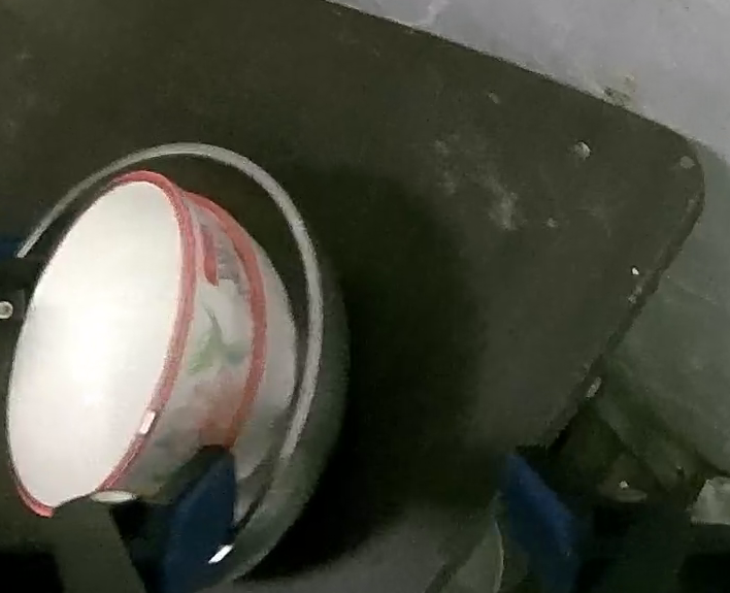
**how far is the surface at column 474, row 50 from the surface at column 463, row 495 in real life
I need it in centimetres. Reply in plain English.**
The direct distance between the surface at column 463, row 495 and the surface at column 474, row 50 works out to 13.0 centimetres.

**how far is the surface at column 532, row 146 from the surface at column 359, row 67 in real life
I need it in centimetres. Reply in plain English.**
The direct distance between the surface at column 359, row 67 and the surface at column 532, row 146 works out to 7.0 centimetres.

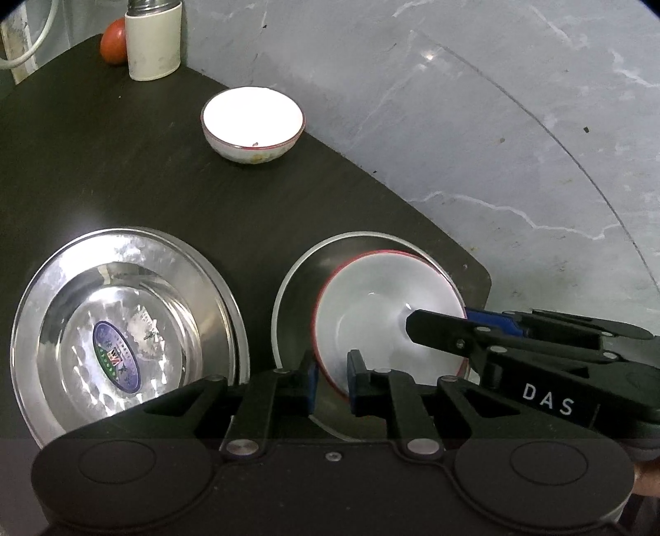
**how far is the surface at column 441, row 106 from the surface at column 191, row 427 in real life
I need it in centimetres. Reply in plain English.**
The direct distance between the surface at column 191, row 427 and the surface at column 441, row 106 works out to 23.7 centimetres.

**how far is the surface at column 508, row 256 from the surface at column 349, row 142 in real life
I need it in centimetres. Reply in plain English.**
The direct distance between the surface at column 349, row 142 and the surface at column 508, row 256 works out to 18.1 centimetres.

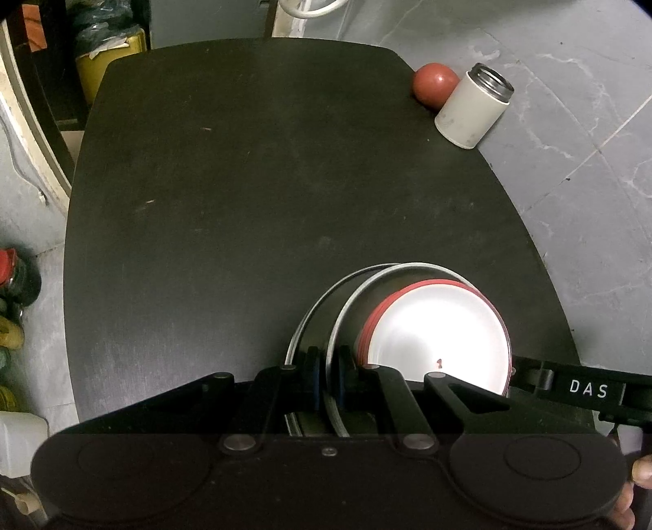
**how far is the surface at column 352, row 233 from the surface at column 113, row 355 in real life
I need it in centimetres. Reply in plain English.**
The direct distance between the surface at column 113, row 355 and the surface at column 352, row 233 works out to 20.4 centimetres.

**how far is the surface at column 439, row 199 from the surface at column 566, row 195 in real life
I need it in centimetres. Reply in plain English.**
The direct distance between the surface at column 566, row 195 and the surface at column 439, row 199 works out to 15.6 centimetres.

